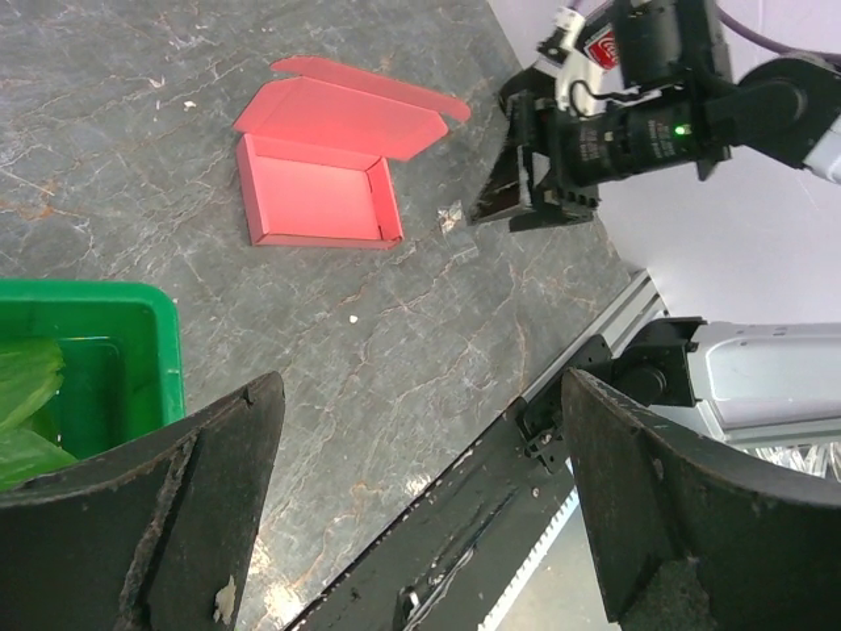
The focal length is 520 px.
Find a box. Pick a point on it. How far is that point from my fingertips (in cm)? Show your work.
Where the fingertips would meet: at (420, 384), depth ≈ 14.9 cm
Box: at (322, 128), depth ≈ 38.5 cm
Forward = object depth - fingertip depth = 38.5 - 14.9 = 23.6 cm
Right of the fingertips ≈ -7.7 cm
Down from the fingertips ≈ -16.1 cm
Distance = sqrt(forward^2 + right^2 + down^2) = sqrt(23.6^2 + (-7.7)^2 + (-16.1)^2) = 29.6 cm
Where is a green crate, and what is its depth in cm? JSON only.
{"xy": [114, 329], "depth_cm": 28.9}
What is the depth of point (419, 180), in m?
0.520
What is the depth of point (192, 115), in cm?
38.1
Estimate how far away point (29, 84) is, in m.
0.318
